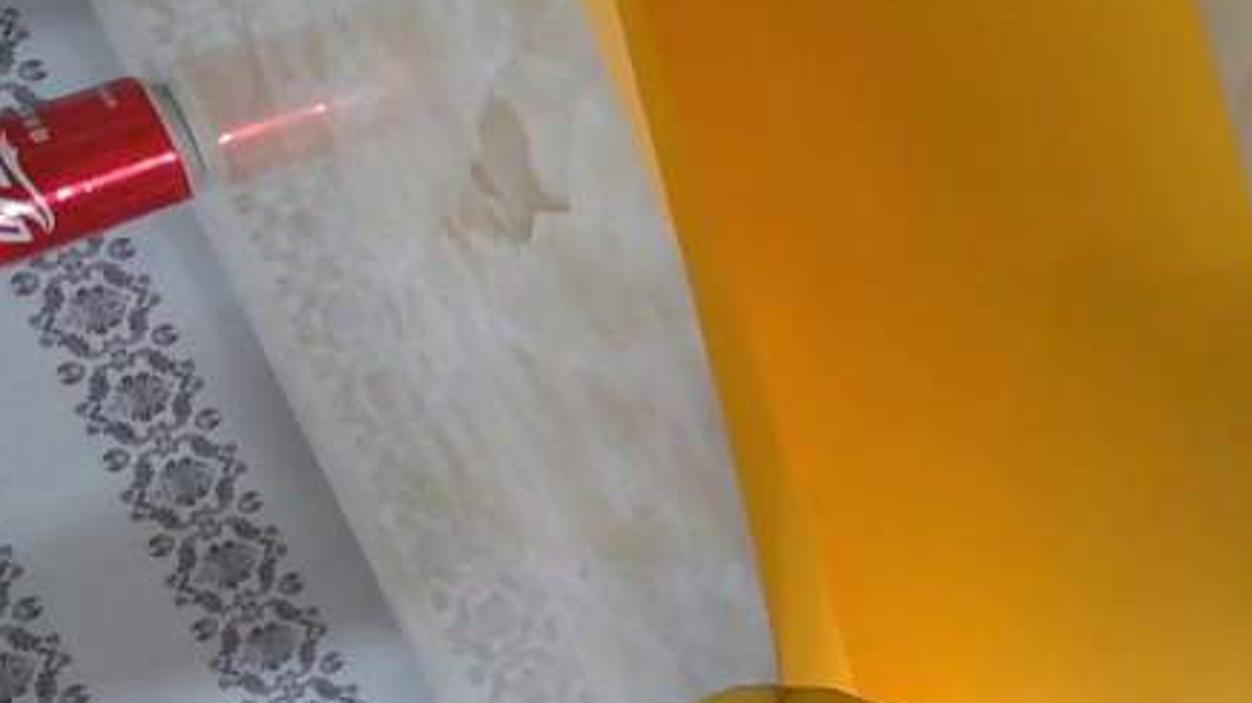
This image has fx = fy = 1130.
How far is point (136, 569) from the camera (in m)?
0.683
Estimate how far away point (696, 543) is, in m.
0.229
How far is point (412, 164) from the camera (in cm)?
27.7
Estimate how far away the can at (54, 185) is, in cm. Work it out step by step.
Actual size ≈ 6.2 cm
Opposite edges: (29, 109), (73, 240)
Size in pixels = √((73 − 29)² + (240 − 109)²) = 138 px
Distance = focal length × actual size / size in pixels = 1130 × 6.2 / 138 = 50.8 cm
